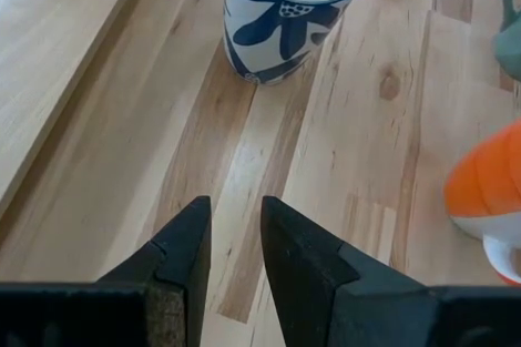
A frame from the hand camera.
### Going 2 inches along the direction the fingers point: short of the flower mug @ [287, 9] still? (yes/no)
yes

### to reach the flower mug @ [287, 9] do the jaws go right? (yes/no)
yes

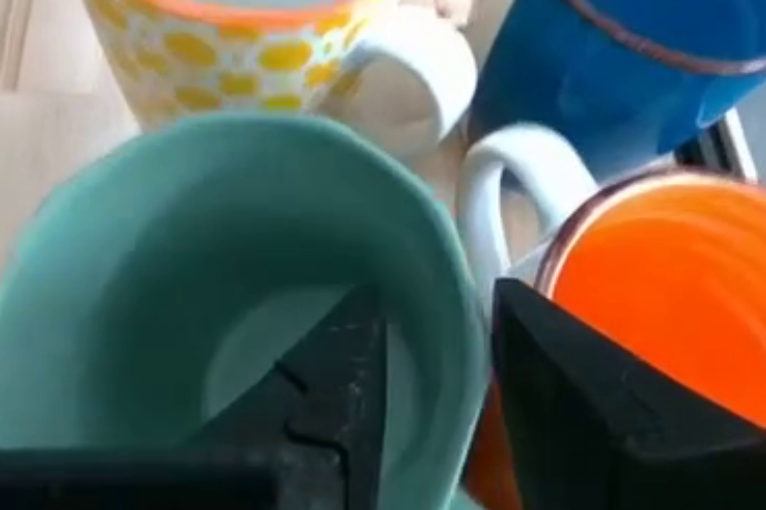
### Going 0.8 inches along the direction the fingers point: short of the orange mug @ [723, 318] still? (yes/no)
yes

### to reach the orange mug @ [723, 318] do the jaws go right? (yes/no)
yes

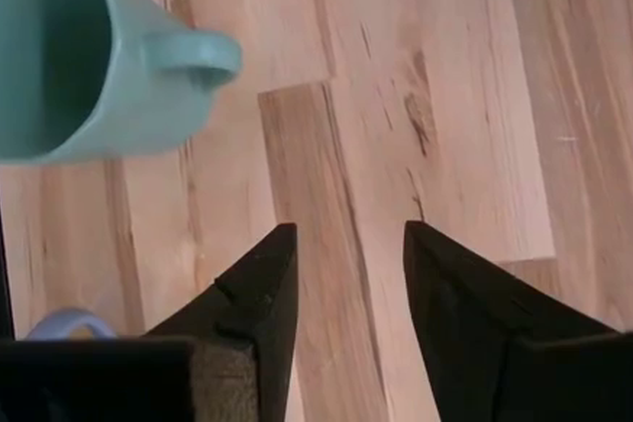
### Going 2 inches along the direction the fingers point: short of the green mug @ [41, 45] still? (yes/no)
yes

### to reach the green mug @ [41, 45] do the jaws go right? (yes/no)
no

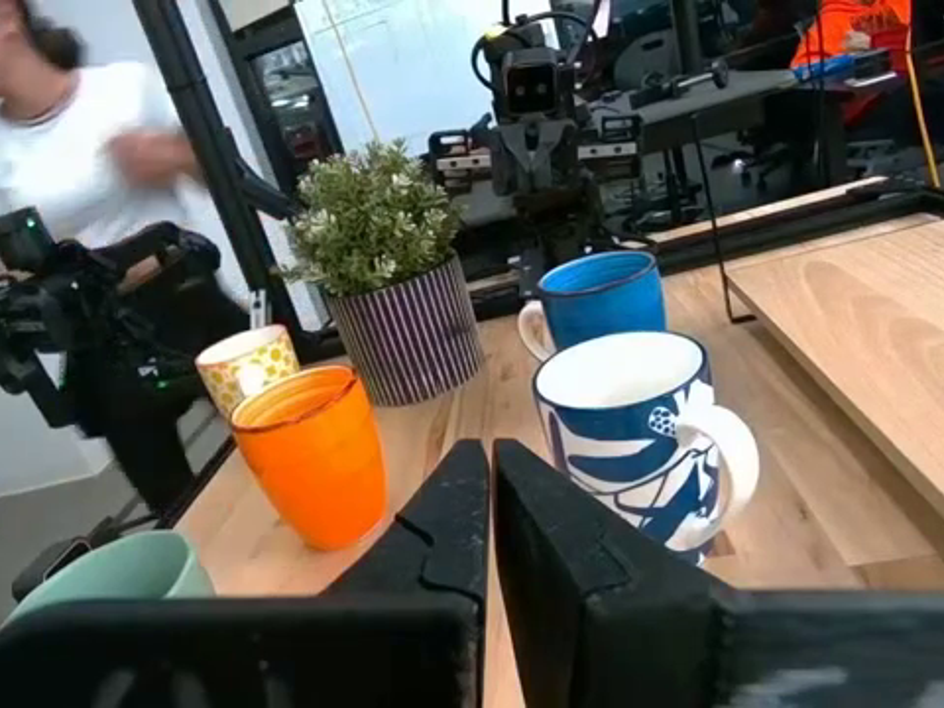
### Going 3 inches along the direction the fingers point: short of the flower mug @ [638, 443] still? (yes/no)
yes

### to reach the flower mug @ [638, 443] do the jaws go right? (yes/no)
yes

